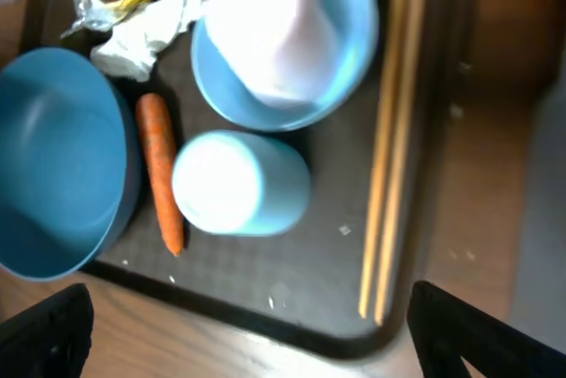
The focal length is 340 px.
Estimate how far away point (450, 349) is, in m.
0.079
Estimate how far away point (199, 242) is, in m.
0.286
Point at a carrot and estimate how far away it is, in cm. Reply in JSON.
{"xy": [153, 117], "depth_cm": 27.9}
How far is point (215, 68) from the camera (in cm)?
24.3
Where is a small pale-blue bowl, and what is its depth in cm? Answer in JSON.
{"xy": [218, 89], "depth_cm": 24.4}
